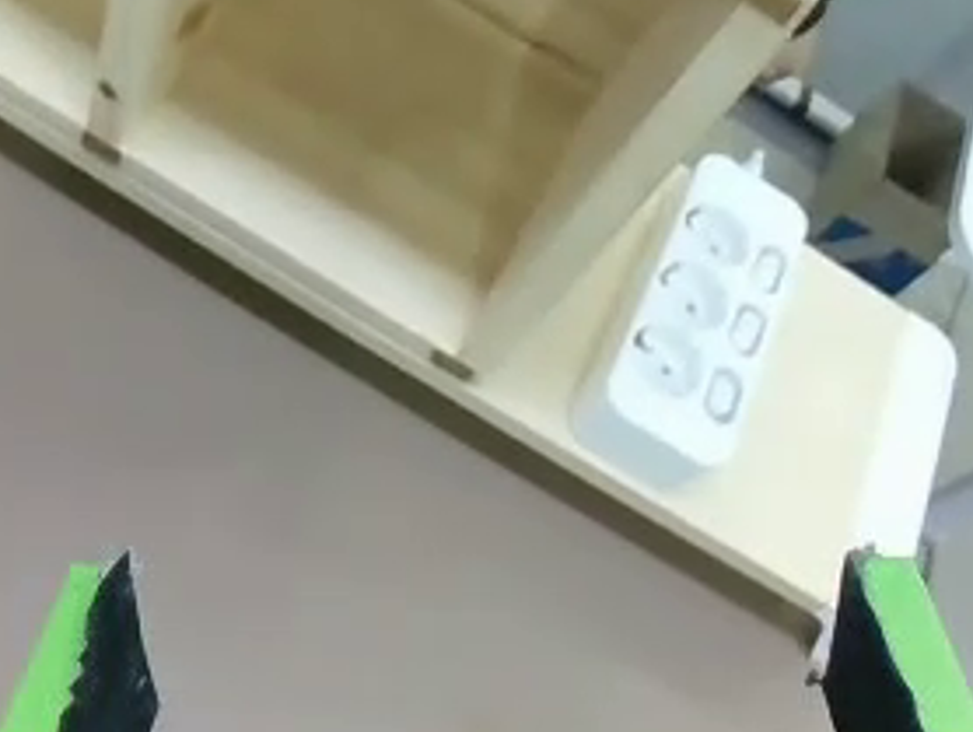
Question: open gripper how much for the power strip near (712, 334) (inches)?
Answer: 2.8 inches

Question: Camera-to-power strip near (712, 334) range (inches)?
Answer: 23.6 inches

